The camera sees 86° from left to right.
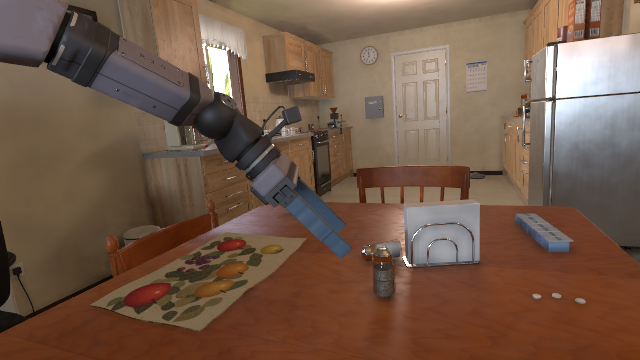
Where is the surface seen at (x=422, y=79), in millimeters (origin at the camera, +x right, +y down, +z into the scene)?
(1648, -1616, 5542)

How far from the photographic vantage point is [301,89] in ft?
16.596

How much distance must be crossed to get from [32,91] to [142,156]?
2.771ft

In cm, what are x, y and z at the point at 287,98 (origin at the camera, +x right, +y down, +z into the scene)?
(-48.4, -121.3, 512.9)

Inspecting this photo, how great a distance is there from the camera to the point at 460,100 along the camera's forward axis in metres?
5.379

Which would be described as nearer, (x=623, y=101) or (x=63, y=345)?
(x=63, y=345)

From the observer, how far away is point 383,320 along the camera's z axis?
54.6cm

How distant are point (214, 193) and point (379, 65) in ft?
13.293

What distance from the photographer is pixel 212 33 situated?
11.372 feet

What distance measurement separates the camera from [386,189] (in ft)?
16.366

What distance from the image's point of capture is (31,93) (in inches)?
81.54

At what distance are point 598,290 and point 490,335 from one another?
24.8 centimetres

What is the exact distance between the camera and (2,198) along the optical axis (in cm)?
193.6

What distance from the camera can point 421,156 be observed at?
5775mm

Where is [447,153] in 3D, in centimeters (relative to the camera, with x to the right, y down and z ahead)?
(207.2, -43.1, 560.2)

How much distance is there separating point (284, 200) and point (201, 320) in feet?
0.885

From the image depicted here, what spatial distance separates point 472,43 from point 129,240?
5179 millimetres

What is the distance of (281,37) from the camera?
14.364 ft

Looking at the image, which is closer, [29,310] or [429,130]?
[29,310]

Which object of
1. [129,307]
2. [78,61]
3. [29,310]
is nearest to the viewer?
[78,61]

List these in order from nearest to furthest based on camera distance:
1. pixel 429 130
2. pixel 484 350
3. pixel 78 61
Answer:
1. pixel 78 61
2. pixel 484 350
3. pixel 429 130

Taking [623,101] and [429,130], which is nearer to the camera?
[623,101]

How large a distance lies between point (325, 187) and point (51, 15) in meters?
4.563
